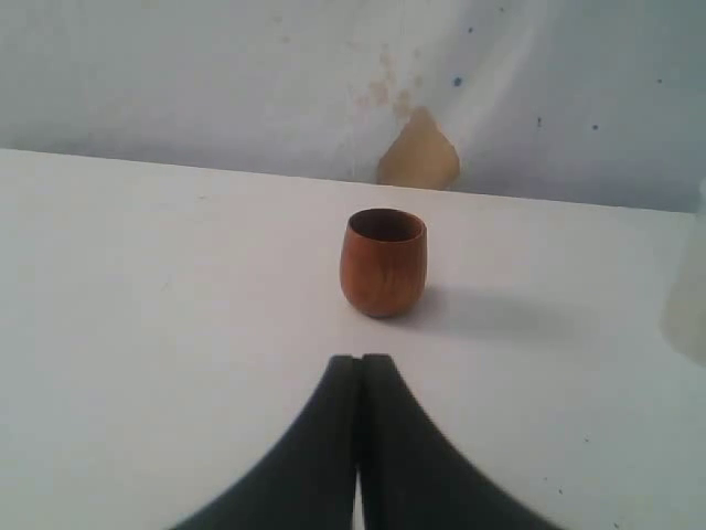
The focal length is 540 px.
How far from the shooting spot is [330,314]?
1.514 feet

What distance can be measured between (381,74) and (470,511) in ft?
2.217

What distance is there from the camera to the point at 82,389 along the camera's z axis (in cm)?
36.8

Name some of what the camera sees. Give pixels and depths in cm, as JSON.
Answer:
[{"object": "wooden cup", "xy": [383, 263], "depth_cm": 42.2}]

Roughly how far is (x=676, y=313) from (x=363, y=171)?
0.428m

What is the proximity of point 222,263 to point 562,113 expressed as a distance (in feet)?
1.510

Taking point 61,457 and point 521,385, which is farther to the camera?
point 521,385

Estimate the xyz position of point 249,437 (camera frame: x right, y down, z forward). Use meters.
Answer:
(-0.063, 0.122, 0.338)

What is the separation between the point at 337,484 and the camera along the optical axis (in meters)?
0.069

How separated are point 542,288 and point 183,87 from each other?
0.521 metres

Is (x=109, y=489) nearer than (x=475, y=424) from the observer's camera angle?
Yes

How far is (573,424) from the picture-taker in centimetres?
36.4

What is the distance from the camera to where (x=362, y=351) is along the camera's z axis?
419mm

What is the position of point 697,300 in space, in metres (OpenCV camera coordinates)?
(0.268, 0.046, 0.425)

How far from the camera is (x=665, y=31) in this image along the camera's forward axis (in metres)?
0.631

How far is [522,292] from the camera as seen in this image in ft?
1.680

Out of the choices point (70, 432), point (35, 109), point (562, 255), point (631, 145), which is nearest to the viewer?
point (70, 432)

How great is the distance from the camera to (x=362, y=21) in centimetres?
66.6
